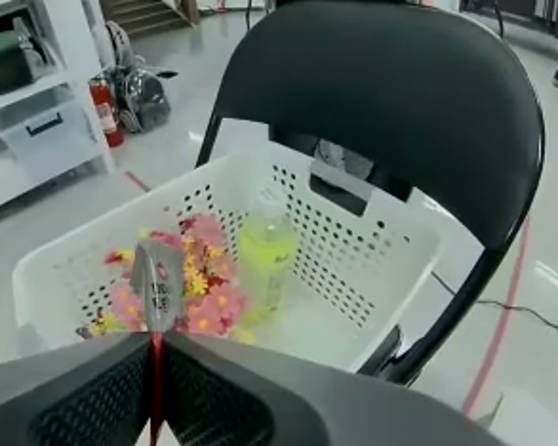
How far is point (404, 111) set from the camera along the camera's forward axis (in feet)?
1.007

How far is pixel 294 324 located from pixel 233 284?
0.179m

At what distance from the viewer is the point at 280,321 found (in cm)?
42.9

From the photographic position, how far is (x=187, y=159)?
1449mm

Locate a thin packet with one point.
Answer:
(151, 275)

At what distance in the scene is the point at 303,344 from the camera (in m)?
0.408

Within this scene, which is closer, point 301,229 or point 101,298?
point 101,298

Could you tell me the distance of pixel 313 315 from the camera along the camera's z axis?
1.430ft

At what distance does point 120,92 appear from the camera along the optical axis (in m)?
1.457

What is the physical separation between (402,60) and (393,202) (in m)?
0.148

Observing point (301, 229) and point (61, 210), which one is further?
point (61, 210)

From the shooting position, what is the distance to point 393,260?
1.067 ft

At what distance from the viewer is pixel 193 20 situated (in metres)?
3.555

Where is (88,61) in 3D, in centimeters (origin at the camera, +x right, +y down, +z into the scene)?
(-100.5, -92.7, 122.0)

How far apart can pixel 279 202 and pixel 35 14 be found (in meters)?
1.814

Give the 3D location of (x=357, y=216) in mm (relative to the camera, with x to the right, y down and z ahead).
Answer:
(86, -7, 338)

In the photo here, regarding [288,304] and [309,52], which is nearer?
[309,52]

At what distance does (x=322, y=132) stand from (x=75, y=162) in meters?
1.310
